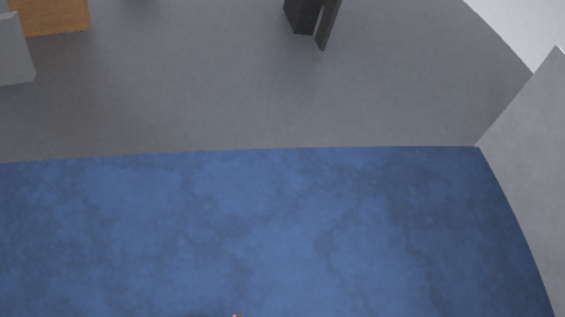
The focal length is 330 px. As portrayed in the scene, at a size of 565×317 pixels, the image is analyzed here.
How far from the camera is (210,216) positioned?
0.47m

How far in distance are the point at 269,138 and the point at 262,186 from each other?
1.26m

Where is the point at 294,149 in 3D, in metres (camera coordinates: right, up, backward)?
(0.021, 0.016, -0.581)

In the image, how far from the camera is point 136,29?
86.02 inches

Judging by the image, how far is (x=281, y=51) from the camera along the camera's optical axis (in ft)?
7.59

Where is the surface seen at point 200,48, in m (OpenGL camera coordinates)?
(-0.555, 0.765, -2.164)

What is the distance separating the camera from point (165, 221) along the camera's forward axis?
44.7 cm

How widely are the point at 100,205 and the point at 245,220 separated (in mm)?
219

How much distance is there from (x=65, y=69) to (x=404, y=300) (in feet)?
7.38

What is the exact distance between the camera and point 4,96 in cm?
157.1

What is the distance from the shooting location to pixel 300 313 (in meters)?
0.41

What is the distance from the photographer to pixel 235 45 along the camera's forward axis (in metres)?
2.26

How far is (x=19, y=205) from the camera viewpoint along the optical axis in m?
0.40

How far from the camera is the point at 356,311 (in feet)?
1.39

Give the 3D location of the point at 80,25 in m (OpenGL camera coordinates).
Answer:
(-1.491, 1.021, -2.048)

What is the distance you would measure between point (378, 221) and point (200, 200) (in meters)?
0.29
